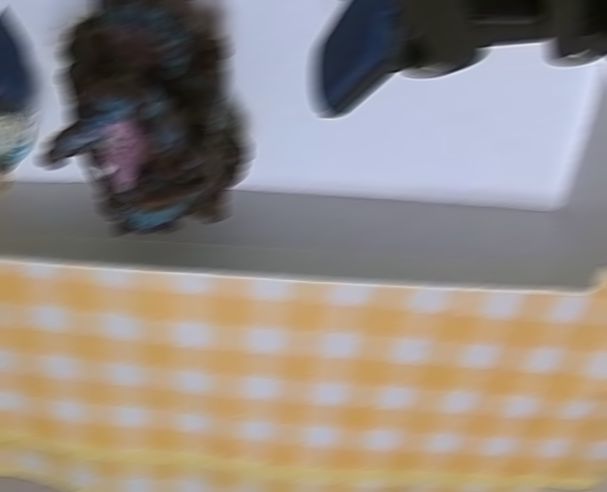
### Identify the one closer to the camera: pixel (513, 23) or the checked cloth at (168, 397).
Pixel (513, 23)

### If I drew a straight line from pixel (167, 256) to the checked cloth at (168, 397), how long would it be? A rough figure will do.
Around 0.15 m

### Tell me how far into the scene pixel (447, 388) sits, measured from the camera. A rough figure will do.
Around 0.37 m

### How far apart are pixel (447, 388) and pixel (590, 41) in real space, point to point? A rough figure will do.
Around 0.30 m

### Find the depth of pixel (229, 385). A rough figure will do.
Around 0.37 m

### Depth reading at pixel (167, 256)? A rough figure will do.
Around 0.25 m

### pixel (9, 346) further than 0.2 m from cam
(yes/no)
Yes

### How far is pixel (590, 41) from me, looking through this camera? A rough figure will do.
Around 0.09 m

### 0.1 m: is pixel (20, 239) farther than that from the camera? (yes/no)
Yes

